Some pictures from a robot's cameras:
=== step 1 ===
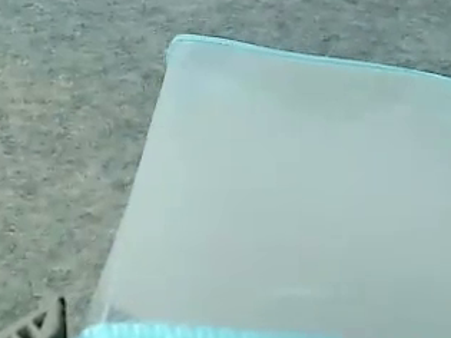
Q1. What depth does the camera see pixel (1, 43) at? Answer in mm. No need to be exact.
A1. 324

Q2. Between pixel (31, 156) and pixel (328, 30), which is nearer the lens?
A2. pixel (31, 156)

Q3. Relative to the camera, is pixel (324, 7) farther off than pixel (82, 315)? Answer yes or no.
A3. yes

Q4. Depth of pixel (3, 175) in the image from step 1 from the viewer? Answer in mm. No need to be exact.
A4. 265

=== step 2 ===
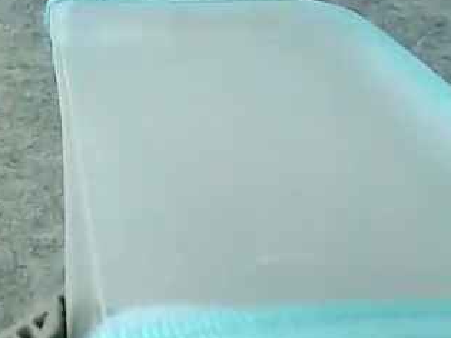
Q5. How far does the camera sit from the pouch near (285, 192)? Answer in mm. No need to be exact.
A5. 229

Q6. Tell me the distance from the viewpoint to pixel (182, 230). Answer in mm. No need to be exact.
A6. 215

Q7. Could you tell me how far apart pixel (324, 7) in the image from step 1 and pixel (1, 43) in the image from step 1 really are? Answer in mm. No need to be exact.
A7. 168

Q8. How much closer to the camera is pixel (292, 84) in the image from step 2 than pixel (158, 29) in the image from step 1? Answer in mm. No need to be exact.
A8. 71

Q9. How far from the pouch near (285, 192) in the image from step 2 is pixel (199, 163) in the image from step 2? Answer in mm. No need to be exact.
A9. 32

